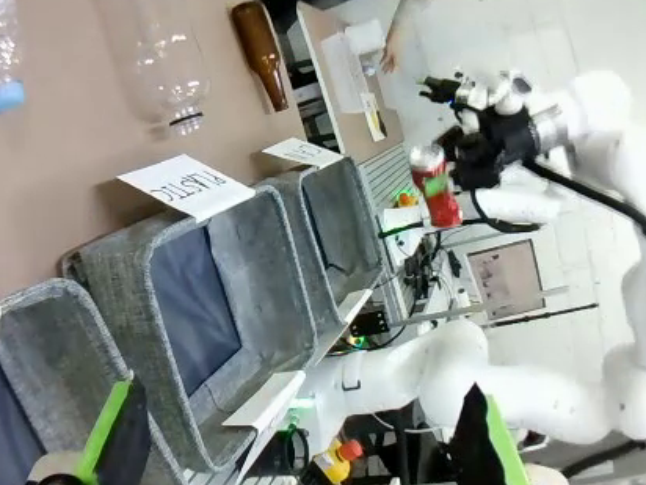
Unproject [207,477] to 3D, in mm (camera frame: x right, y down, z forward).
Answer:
(-171, 361, 808)

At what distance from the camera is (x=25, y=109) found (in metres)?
0.458

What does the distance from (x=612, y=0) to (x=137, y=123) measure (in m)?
3.240

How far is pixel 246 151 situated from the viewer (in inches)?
33.44

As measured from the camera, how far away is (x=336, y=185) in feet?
3.328

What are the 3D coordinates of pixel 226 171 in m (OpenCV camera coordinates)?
(-0.134, -0.099, 0.783)

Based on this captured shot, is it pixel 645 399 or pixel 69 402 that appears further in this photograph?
pixel 645 399

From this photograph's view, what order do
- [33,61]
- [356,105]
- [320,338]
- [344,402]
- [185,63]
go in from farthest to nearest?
1. [356,105]
2. [344,402]
3. [320,338]
4. [185,63]
5. [33,61]

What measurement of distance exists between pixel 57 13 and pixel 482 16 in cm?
311.0

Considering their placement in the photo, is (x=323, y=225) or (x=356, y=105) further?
(x=356, y=105)

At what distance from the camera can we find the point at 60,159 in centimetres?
49.2

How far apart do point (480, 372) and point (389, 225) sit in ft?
4.115

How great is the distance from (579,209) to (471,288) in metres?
0.963

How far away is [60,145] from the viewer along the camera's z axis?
1.616 feet

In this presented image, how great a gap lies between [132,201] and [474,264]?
2.542 meters

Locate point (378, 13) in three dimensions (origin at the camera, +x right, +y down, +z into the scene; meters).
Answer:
(0.368, -1.418, 3.337)

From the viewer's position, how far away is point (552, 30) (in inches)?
119.54

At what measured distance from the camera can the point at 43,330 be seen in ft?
1.272

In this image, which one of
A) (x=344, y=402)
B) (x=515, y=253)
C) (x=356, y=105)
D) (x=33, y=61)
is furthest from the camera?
(x=515, y=253)

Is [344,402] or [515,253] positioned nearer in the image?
[344,402]

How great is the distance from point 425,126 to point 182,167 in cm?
296.8

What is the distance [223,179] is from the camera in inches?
23.74

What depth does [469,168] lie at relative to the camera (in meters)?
0.800
